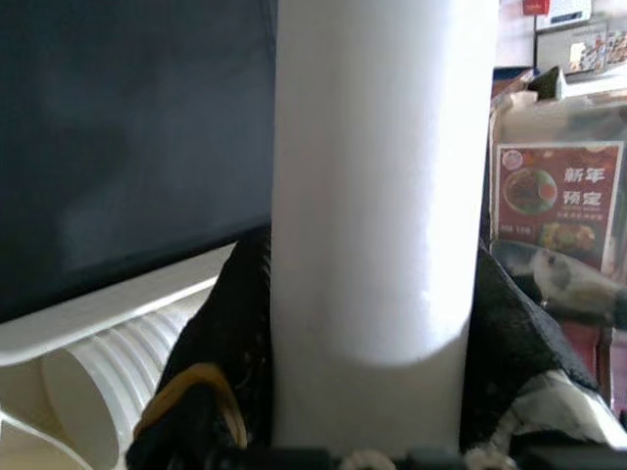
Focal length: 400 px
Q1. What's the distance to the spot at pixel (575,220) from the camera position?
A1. 75.4 centimetres

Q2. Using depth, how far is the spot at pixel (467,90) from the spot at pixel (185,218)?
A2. 16.4 centimetres

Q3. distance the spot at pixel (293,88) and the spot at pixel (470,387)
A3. 5.4 centimetres

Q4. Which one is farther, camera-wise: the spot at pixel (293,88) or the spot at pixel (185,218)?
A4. the spot at pixel (185,218)

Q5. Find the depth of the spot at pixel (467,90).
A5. 5.7 centimetres

